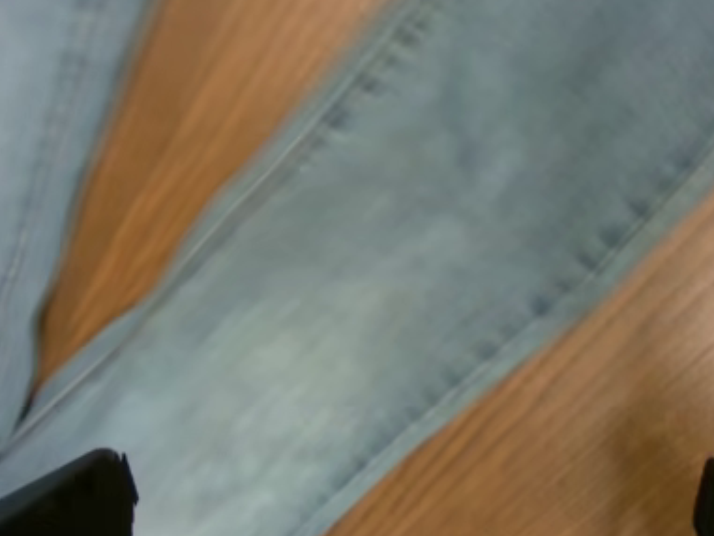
Please report the distance between the lens and the surface at 25,45. Round it.
Roughly 34 cm.
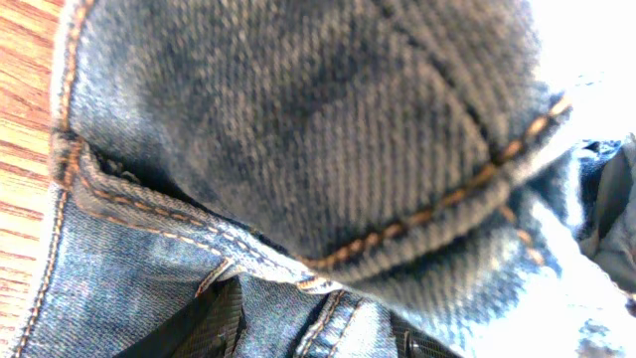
Please report the distance between the lens and the surface at 397,331. Round it.
Roughly 9 cm.
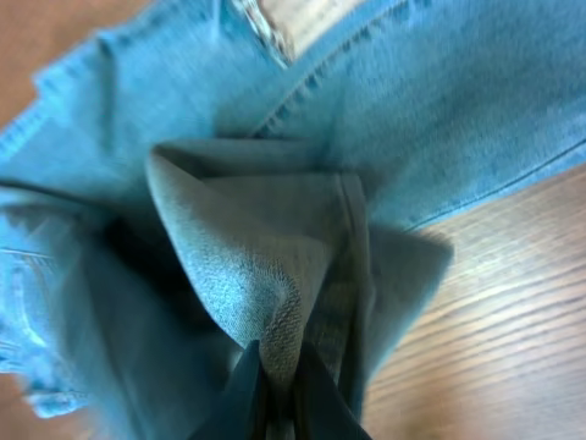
Please report the distance between the lens and the surface at 115,17. Round it.
Roughly 25 cm.
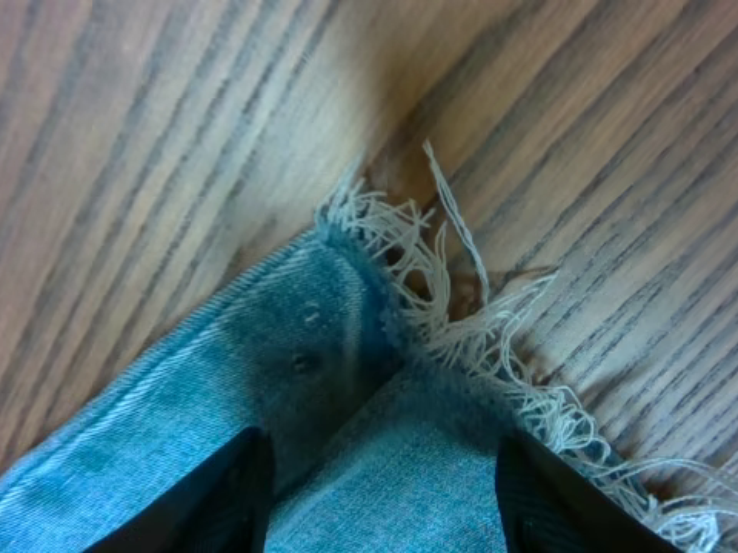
Please report the distance between the lens and the surface at 228,364. Round it.
Roughly 10 cm.
